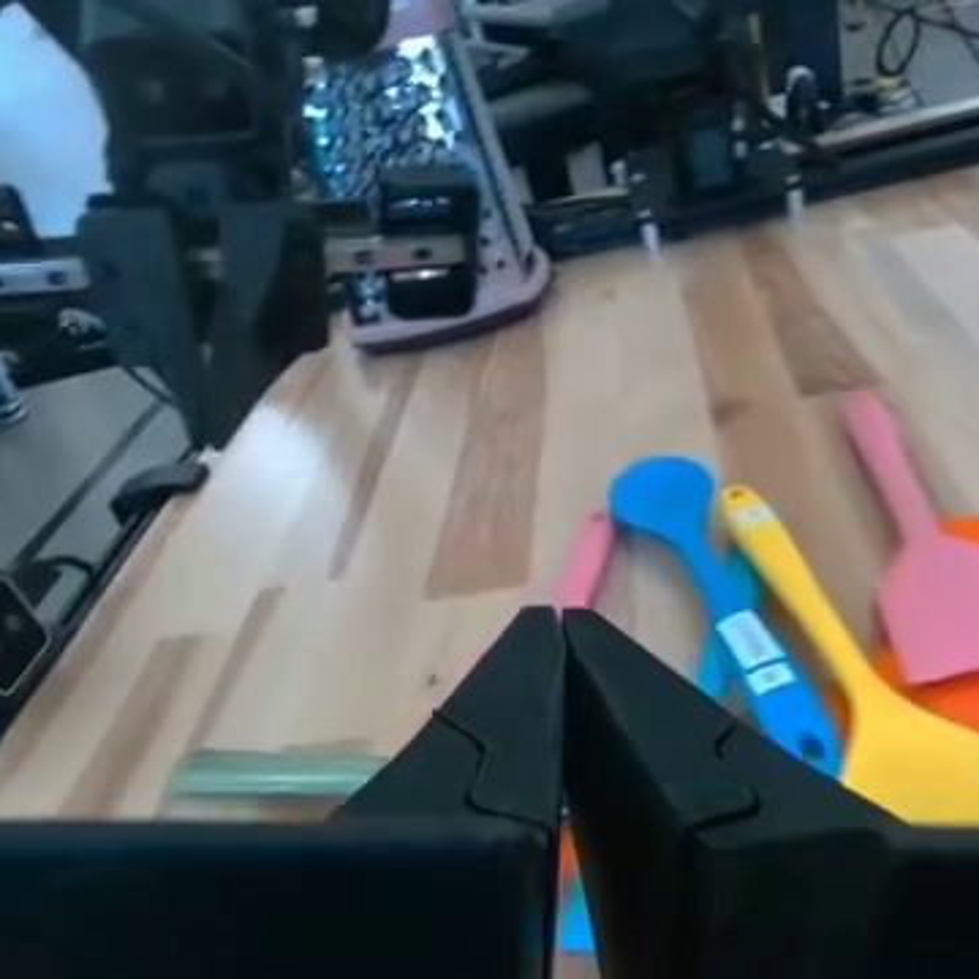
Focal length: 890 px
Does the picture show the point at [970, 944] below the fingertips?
Yes.
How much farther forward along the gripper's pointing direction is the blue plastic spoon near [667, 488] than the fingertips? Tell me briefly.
25.7 centimetres more.
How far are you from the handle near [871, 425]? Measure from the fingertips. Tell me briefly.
About 32.1 centimetres.
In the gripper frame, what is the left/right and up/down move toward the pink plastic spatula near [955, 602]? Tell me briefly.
Move 12.9 centimetres to the right and 6.4 centimetres down.
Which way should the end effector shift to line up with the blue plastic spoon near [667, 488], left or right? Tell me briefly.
My answer: right.
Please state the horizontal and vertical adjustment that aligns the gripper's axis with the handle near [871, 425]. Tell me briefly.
You'd move 15.8 centimetres to the right and 4.9 centimetres down.
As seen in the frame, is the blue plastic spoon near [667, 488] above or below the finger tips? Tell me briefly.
The blue plastic spoon near [667, 488] appears above the finger tips in the frame.
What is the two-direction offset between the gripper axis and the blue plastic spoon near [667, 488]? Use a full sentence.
Move the gripper 6.7 centimetres to the right and 7.2 centimetres down.
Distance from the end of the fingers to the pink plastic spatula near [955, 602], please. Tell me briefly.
Looks like 19.9 centimetres.
